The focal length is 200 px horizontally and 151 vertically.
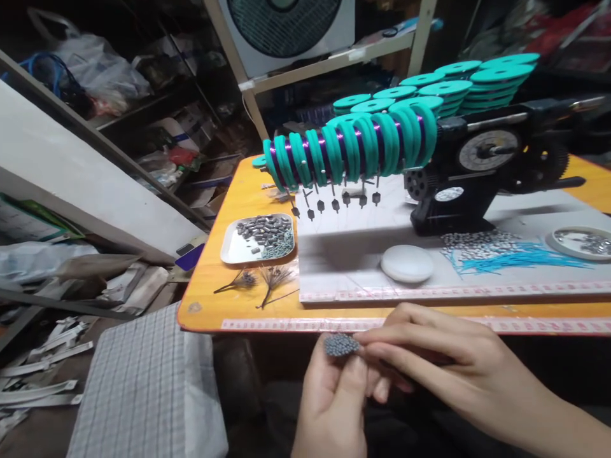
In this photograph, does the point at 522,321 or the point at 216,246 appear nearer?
the point at 522,321

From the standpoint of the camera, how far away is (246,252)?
362 mm

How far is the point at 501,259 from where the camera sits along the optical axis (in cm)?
27.6

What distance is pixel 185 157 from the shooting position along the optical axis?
1.069 meters

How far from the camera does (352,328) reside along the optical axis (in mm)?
251

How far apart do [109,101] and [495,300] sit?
48.77 inches

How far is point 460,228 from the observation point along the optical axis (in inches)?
12.21

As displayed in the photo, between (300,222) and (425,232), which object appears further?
(300,222)

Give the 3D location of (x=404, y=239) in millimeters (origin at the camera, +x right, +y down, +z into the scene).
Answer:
(140, 21, 316)

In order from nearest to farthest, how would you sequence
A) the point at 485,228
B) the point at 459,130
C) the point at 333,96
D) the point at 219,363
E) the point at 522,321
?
1. the point at 459,130
2. the point at 522,321
3. the point at 485,228
4. the point at 219,363
5. the point at 333,96

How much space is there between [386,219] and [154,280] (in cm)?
104.1

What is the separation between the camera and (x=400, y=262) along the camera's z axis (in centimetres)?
26.8

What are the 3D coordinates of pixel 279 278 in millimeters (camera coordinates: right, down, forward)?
(-41, 101, 308)

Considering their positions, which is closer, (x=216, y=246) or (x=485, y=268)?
(x=485, y=268)

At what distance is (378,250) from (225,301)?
0.249 meters

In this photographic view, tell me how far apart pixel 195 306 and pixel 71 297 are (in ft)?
2.654

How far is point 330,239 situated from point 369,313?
142 millimetres

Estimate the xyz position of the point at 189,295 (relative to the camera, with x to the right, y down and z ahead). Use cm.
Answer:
(-19.0, 14.5, 31.2)

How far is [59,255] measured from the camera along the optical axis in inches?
24.47

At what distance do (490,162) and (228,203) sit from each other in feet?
1.508

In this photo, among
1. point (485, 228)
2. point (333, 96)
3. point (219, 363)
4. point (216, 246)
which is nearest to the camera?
point (485, 228)

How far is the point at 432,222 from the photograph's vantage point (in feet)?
1.035

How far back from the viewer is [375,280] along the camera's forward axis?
0.910ft
